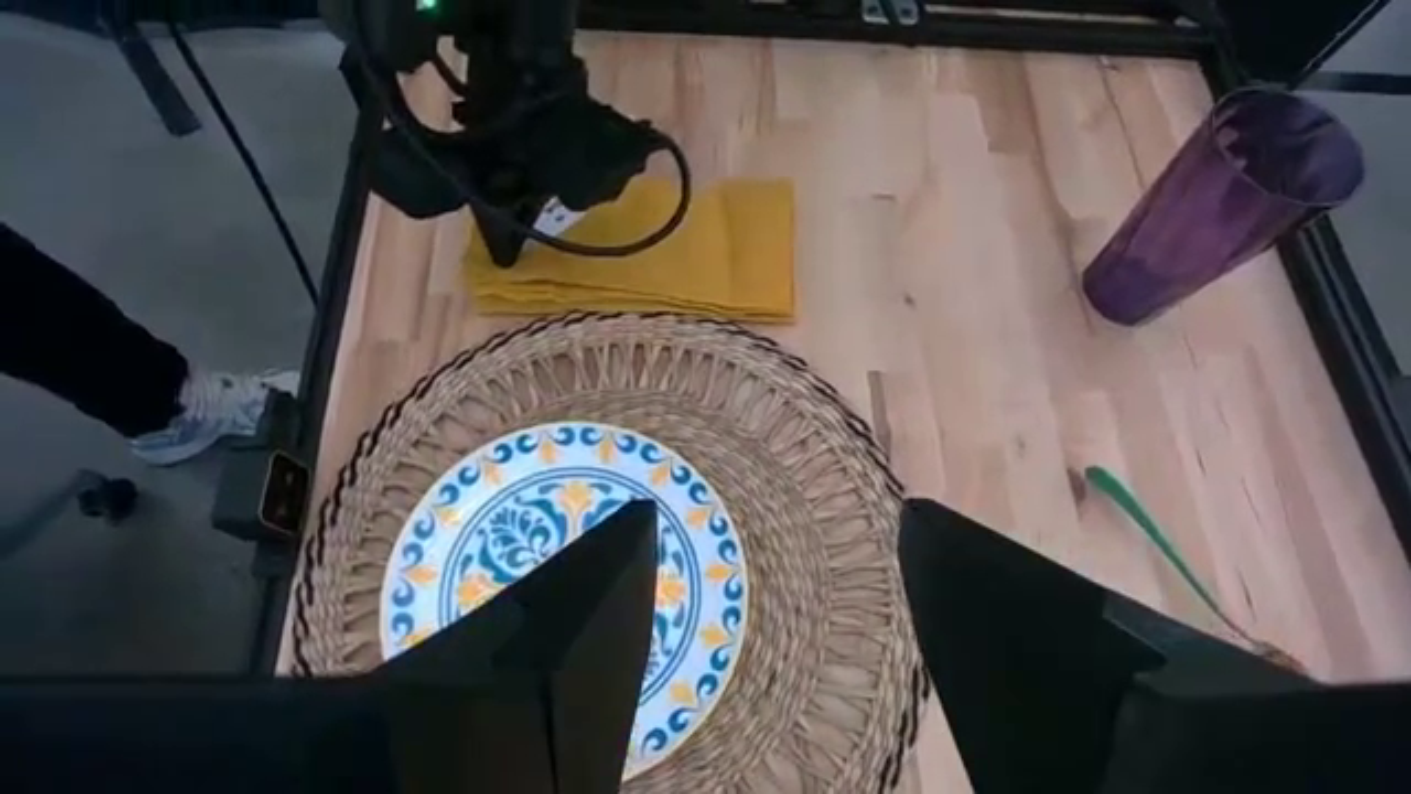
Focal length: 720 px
Because of the tumbler, which side of the frame is the risky lane, left or right?
Answer:
right
Which half of the photo, left or right, would you crop off to keep the tumbler?
Answer:
left
